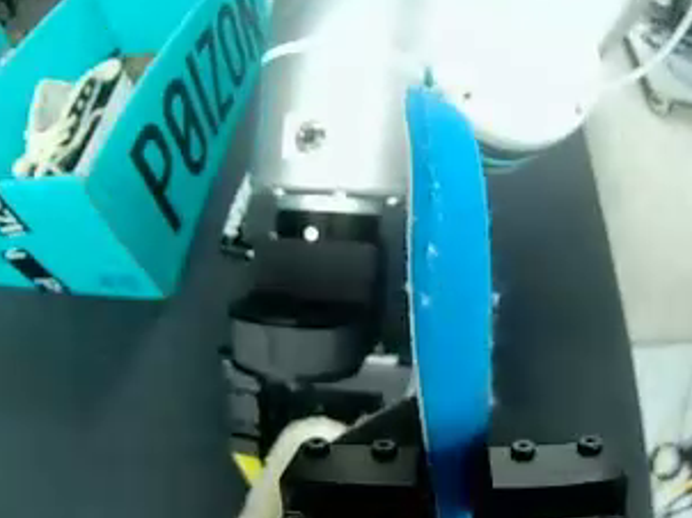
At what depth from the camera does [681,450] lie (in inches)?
31.57

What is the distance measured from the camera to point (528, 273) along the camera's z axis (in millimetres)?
388

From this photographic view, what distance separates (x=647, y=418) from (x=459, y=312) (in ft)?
3.54

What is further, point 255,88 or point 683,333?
point 683,333

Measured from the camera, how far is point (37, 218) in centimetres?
32.1

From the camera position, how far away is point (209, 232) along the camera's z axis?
17.61 inches

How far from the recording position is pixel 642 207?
128.0 centimetres

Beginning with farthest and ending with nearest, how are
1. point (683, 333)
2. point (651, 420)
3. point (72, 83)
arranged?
point (683, 333)
point (651, 420)
point (72, 83)

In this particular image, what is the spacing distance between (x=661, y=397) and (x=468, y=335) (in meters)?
1.11

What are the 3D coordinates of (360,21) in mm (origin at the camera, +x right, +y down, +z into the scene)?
(4, -129, 244)

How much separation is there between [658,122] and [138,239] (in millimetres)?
1786

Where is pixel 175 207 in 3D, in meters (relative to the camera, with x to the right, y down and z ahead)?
(-0.157, -0.044, 0.422)

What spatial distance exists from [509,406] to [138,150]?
346 millimetres

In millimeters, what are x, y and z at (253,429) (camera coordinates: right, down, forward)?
(-60, 103, 282)

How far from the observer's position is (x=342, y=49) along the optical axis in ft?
0.80

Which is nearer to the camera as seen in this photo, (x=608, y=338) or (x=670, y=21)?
(x=608, y=338)

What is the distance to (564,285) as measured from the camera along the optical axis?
1.239ft

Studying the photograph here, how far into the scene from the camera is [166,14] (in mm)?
601

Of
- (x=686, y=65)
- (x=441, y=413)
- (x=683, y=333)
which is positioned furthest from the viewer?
(x=686, y=65)

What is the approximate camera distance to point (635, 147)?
1419 millimetres

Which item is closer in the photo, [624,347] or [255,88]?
[624,347]

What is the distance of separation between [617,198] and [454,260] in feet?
4.87

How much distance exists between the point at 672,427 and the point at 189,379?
1.01 m
